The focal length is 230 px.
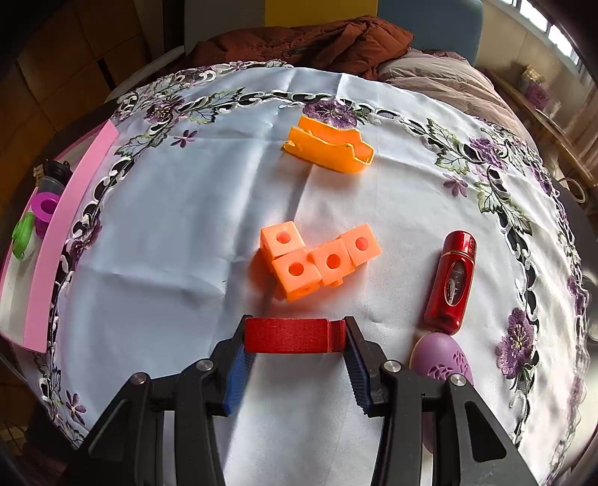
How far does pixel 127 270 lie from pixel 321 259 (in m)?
0.138

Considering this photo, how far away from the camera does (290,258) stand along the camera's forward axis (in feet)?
0.389

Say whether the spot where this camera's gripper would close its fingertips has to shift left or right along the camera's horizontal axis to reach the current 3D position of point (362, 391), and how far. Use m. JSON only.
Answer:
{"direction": "right", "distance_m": 0.023}

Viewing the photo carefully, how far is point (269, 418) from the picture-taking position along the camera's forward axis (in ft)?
0.335

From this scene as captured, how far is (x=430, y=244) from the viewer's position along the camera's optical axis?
146 millimetres

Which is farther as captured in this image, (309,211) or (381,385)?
(309,211)

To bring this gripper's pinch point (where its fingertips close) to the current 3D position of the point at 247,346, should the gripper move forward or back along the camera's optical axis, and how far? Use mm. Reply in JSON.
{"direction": "back", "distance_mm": 33}

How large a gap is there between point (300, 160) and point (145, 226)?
0.441ft

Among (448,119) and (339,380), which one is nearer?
(339,380)

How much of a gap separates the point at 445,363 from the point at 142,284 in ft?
0.621

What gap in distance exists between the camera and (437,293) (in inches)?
4.59

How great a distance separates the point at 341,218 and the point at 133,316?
0.517 ft

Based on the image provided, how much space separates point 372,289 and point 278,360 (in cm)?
6.9

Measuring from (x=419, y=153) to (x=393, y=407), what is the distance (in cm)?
21.7

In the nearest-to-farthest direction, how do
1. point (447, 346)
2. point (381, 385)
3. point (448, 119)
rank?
point (381, 385) → point (447, 346) → point (448, 119)

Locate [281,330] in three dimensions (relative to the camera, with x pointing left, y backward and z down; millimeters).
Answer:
(7, -97, 30)

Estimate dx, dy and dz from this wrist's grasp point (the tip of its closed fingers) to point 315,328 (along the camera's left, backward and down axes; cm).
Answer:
(-0.7, 3.3, -0.7)

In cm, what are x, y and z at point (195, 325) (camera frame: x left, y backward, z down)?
(6.0, -12.3, 3.7)

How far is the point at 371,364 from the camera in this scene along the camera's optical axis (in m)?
0.079

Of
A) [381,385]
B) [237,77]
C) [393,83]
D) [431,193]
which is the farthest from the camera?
[393,83]

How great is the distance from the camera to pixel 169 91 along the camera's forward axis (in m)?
0.249

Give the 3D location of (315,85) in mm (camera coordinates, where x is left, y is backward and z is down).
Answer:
(-23, -232, -227)

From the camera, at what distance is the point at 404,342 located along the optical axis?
0.120m

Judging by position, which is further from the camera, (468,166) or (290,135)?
(468,166)

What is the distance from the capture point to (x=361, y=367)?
0.259ft

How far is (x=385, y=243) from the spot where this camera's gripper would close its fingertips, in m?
0.078

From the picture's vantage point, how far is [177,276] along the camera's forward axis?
5.29 inches
